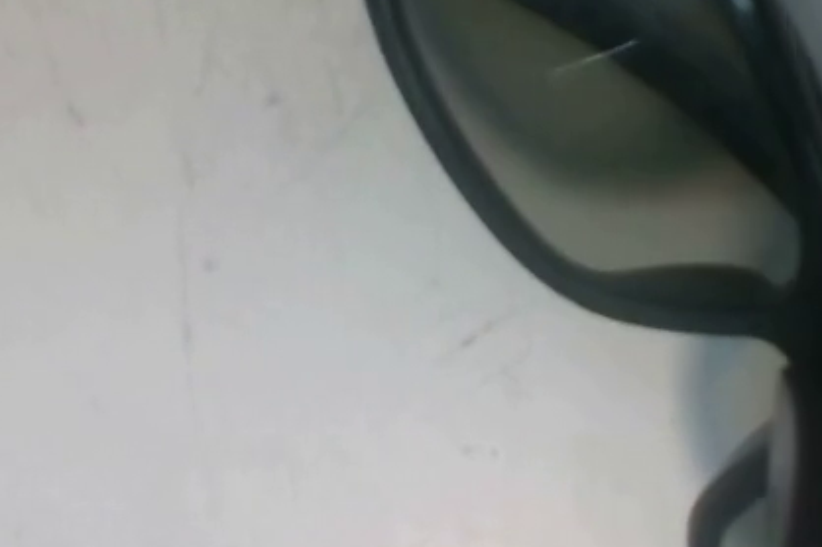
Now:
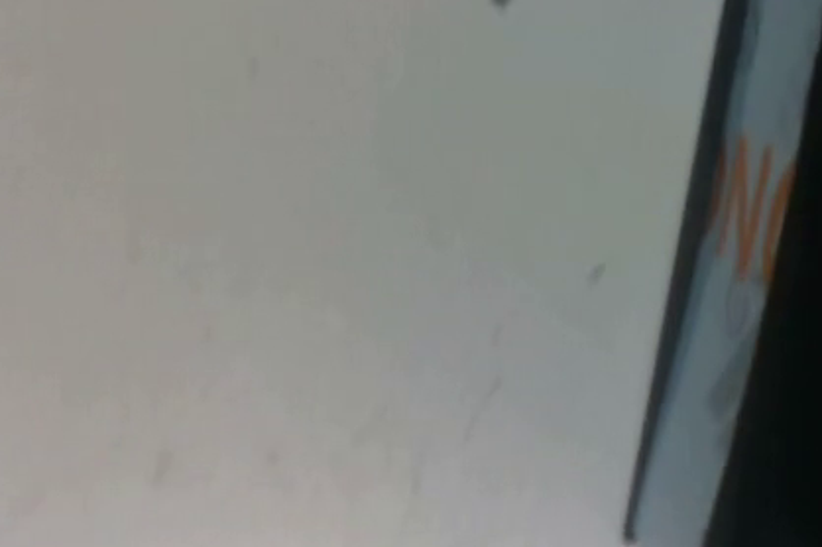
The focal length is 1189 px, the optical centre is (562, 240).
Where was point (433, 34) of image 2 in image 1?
out of view
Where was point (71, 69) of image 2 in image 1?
out of view
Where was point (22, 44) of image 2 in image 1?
out of view
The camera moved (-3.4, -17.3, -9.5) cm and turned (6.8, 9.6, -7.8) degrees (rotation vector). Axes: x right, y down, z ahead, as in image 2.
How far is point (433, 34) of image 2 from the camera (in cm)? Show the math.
In image 1: out of view, so can't triangulate
Depth ≈ 18.7 cm
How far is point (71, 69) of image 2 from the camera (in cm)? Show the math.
In image 1: out of view, so can't triangulate
Depth ≈ 18.2 cm
